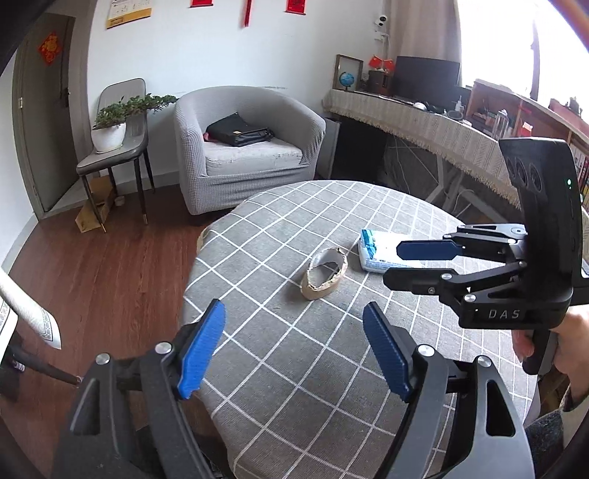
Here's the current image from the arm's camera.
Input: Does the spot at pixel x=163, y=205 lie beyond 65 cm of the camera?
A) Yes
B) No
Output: A)
